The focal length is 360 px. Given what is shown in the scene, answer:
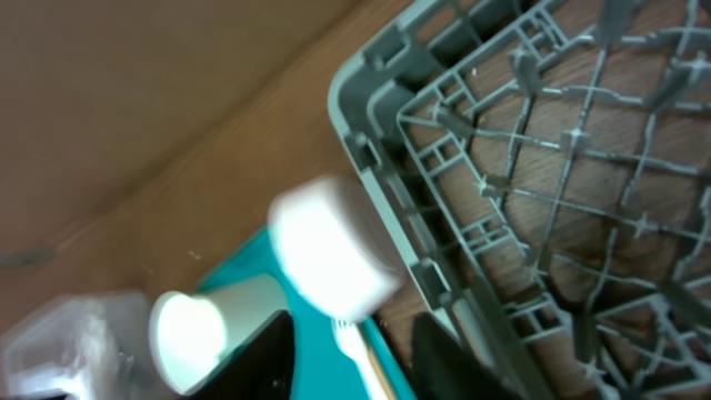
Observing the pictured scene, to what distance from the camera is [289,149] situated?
0.397m

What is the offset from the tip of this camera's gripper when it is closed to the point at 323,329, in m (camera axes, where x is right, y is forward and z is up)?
(-0.029, 0.277, -0.100)

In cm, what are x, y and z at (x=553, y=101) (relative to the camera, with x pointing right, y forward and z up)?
(14.8, 26.3, 7.1)

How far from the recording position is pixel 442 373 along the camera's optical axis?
2.51 inches

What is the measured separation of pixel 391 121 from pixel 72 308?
1.733ft

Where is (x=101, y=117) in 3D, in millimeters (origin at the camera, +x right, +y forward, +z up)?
(-265, 378, 86)

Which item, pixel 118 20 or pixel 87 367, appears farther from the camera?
pixel 87 367

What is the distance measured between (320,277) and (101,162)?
1.275 feet

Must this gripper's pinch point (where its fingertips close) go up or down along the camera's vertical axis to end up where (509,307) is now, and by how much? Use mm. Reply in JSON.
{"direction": "down", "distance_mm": 50}

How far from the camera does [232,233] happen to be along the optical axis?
44.6 cm

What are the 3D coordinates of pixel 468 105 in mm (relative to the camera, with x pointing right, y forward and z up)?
(94, 293, 76)

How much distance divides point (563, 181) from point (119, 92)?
404 mm

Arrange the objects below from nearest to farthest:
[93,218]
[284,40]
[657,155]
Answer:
[657,155] → [284,40] → [93,218]

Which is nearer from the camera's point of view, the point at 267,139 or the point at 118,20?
the point at 118,20

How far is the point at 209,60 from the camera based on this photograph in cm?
35.0

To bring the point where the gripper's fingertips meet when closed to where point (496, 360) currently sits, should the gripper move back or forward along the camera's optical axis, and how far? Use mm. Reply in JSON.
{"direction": "forward", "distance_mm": 137}

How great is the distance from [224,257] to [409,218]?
0.967ft

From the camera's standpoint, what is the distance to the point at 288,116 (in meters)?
0.397

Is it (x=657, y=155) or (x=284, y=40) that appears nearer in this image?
(x=657, y=155)

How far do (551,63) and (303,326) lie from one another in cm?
33.1

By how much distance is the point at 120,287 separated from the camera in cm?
58.8

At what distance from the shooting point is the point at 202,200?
477 millimetres

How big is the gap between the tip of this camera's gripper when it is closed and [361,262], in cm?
14.8

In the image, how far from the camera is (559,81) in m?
0.262

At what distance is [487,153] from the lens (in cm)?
28.7

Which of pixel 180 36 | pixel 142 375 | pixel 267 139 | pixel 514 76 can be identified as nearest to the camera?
pixel 514 76

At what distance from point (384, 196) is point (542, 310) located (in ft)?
0.504
